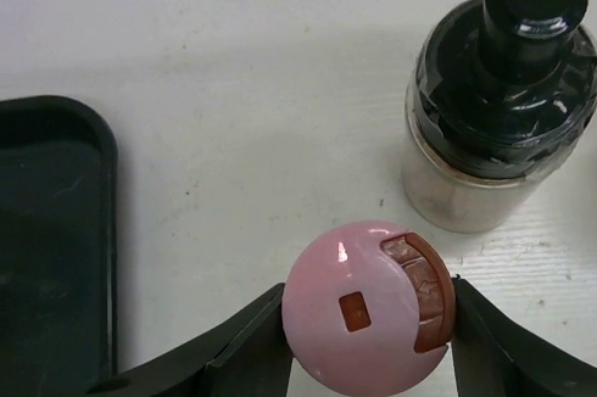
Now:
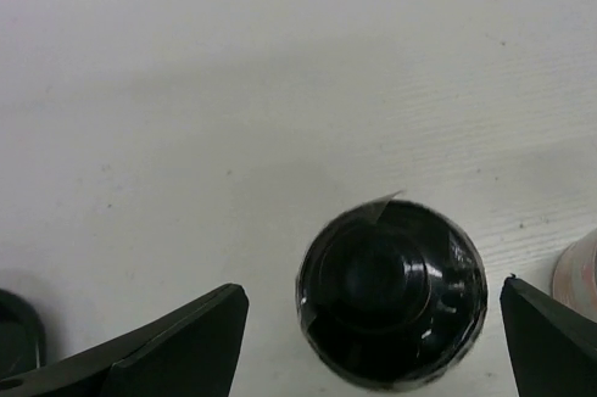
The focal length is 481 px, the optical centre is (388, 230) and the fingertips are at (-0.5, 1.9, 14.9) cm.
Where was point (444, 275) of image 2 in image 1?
[570, 54]
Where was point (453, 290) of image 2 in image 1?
[574, 72]
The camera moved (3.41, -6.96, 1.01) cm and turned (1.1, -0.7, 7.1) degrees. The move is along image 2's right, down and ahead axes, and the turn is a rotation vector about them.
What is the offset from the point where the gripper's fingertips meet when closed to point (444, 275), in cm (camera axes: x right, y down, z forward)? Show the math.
Same point in image 1: (570, 54)
Lens distortion: small
With the camera's turn undone = (570, 54) rotated by (-1.1, 0.7, -7.1) degrees = (553, 42)
Parallax in y = 42 - 275 = -233 px
Pixels from centre = 42 - 230 = -188 px
Depth = (focal length × move down - pixels from centre × move ahead) / parallax = (481 × (-6.96) - (-188) × 1.01) / (-233) = (-3347.76 - (-189.88)) / (-233) = -3157.88 / (-233) = 13.6 cm
Right of the camera = (x - centre x) × depth / focal length = (444 - 388) × 13.6 / 481 = 1.6 cm
Down from the camera = (y - centre y) × depth / focal length = (275 - 230) × 13.6 / 481 = 1.3 cm
Offset = (right, down, depth) - fingertips = (1.6, 1.3, 13.6) - (-0.5, 1.9, 14.9) = (2.1, -0.6, -1.3) cm
Between the fingers? maybe
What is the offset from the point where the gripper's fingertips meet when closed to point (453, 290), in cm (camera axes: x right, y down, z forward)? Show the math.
Same point in image 1: (574, 72)
Lens distortion: small
With the camera's turn undone = (574, 72) rotated by (-1.1, 0.7, -7.1) degrees = (559, 59)
Parallax in y = 59 - 290 = -231 px
Pixels from centre = 59 - 230 = -171 px
Depth = (focal length × move down - pixels from centre × move ahead) / parallax = (481 × (-6.96) - (-171) × 1.01) / (-231) = (-3347.76 - (-172.71)) / (-231) = -3175.05 / (-231) = 13.7 cm
Right of the camera = (x - centre x) × depth / focal length = (453 - 388) × 13.7 / 481 = 1.9 cm
Down from the camera = (y - centre y) × depth / focal length = (290 - 230) × 13.7 / 481 = 1.7 cm
Offset = (right, down, depth) - fingertips = (1.9, 1.7, 13.7) - (-0.5, 1.9, 14.9) = (2.4, -0.2, -1.2) cm
Between the fingers? maybe
